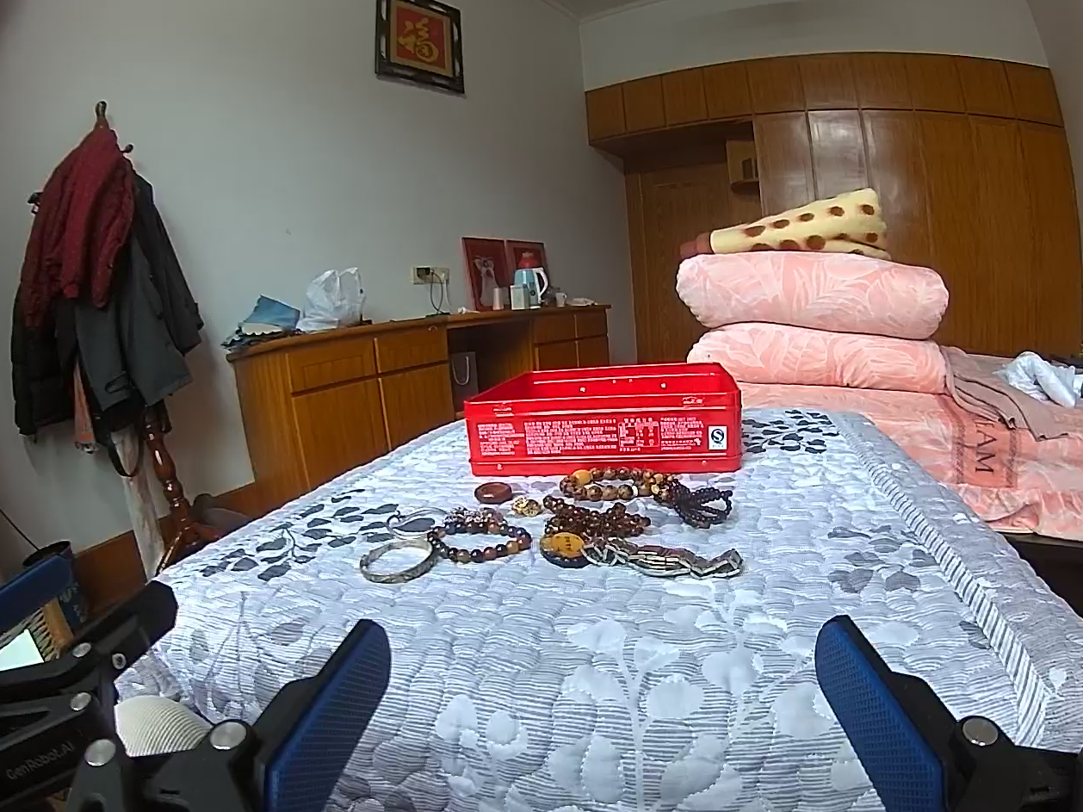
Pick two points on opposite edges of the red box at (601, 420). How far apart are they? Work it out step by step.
True size: about 23.9 cm
Endpoints: (466, 423), (741, 417)
Size in pixels = sqrt((741 - 466)^2 + (423 - 417)^2) = 275 px
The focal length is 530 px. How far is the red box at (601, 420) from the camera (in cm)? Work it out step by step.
Distance from the camera = focal length * true size / size in pixels = 530 * 23.9 / 275 = 46.1 cm
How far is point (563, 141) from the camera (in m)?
3.392
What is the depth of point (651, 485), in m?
0.391
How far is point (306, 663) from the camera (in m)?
0.212
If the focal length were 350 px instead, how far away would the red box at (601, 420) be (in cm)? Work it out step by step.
Distance from the camera = focal length * true size / size in pixels = 350 * 23.9 / 275 = 30.4 cm
